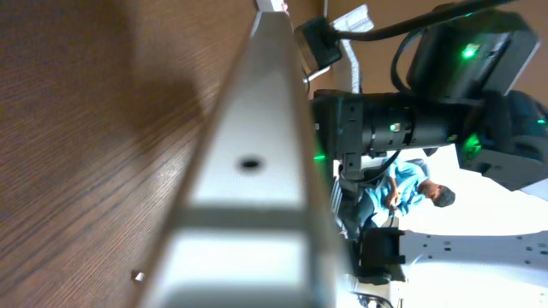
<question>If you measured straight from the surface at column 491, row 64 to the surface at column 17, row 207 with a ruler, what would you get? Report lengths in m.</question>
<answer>approx. 0.328 m</answer>
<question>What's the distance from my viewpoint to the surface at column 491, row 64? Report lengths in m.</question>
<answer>approx. 0.199 m</answer>
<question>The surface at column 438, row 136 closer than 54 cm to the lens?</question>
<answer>yep</answer>
